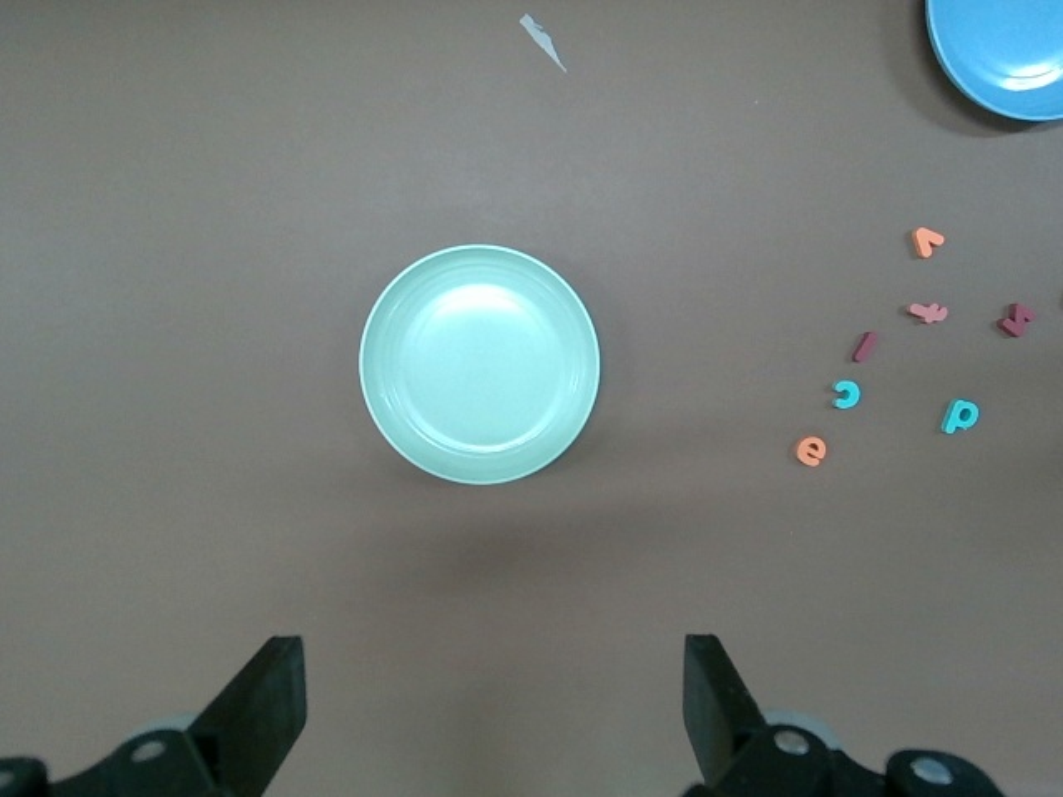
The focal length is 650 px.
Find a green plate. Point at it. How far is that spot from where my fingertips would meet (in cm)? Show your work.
Where the fingertips would meet: pixel (496, 648), depth ≈ 16.4 cm
Green plate: pixel (477, 364), depth ≈ 54.8 cm
Ahead = object depth − fingertip depth = 54.8 − 16.4 = 38.4 cm
Right of the fingertips ≈ -4.0 cm
Down from the fingertips ≈ -9.7 cm
Straight-line distance = √(ahead² + right² + down²) = √(38.4² + (-4.0)² + (-9.7)²) = 39.8 cm
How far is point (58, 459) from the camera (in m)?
0.557
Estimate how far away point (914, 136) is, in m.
0.537
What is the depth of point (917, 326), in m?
0.560
